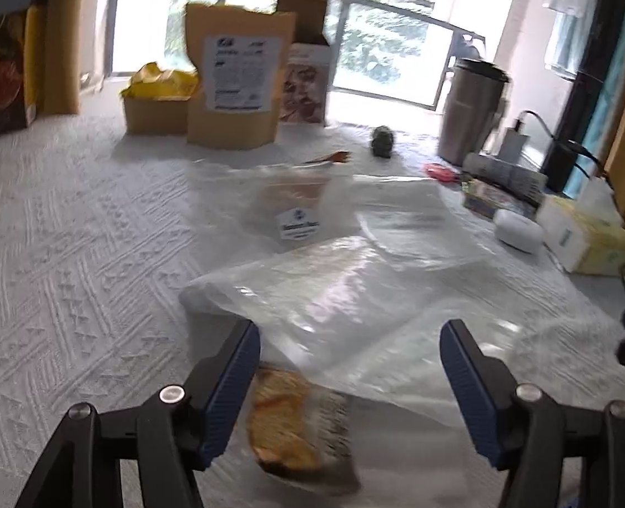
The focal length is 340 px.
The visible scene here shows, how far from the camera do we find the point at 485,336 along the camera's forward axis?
216mm

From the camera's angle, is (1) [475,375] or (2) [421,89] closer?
(1) [475,375]

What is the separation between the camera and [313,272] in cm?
21.8

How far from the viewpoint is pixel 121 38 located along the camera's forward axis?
1.67m

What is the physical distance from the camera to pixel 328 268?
0.743ft

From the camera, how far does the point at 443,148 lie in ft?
1.60

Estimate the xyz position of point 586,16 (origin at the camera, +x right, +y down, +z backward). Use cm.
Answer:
(123.0, -109.1, -88.2)

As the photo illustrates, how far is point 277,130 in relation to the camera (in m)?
0.49

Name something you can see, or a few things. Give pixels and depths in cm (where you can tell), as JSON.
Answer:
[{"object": "snack wrapper", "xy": [297, 423], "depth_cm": 13.0}, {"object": "clear plastic bag", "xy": [347, 302]}]

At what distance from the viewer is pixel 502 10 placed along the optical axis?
1.53 m

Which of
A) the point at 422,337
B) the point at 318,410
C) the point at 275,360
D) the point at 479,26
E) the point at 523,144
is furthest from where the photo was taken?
the point at 479,26

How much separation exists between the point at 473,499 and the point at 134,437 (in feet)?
0.51

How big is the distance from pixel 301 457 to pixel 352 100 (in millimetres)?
2148

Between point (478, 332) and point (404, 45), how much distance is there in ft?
7.43

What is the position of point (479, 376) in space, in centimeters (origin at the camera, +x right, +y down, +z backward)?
(4.4, 3.3, -7.9)

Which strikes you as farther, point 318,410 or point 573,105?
point 573,105

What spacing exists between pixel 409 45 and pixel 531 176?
6.576ft

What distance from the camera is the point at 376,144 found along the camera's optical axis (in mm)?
453
